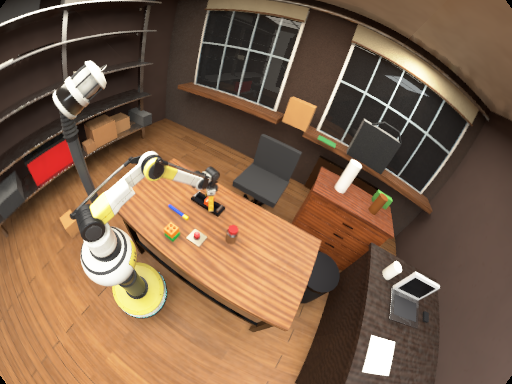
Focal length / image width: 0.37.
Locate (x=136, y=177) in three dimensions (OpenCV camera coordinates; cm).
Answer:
(-50.1, -6.1, 68.6)

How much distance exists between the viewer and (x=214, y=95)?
245.3cm

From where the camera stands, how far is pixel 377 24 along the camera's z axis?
125.6 cm

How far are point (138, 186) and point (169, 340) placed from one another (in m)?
1.274

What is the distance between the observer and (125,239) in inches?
30.89

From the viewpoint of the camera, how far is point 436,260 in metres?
1.440

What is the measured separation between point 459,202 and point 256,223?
254.2cm

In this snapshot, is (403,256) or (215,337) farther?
(403,256)

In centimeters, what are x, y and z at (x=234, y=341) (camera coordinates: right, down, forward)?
(-18.1, 125.8, 124.5)

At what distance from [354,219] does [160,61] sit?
12.763 ft

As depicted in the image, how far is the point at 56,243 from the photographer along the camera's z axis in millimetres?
1221

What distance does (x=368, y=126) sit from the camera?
5.796ft

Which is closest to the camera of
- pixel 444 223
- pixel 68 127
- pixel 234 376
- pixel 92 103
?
pixel 68 127

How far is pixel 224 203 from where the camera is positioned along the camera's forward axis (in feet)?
4.402

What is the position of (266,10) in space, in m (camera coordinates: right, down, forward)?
(0.133, -2.307, 1.626)

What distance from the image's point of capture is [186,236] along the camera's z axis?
3.530ft

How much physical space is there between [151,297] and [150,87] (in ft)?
11.183

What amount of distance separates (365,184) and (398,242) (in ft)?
4.143

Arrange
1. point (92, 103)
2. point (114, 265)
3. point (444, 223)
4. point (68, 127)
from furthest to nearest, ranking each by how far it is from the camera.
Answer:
1. point (92, 103)
2. point (444, 223)
3. point (114, 265)
4. point (68, 127)

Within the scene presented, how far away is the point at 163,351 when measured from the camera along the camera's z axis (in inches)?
39.98

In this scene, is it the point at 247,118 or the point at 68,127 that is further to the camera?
the point at 247,118

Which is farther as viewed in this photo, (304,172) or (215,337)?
(304,172)

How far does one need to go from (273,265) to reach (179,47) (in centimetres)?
364.5
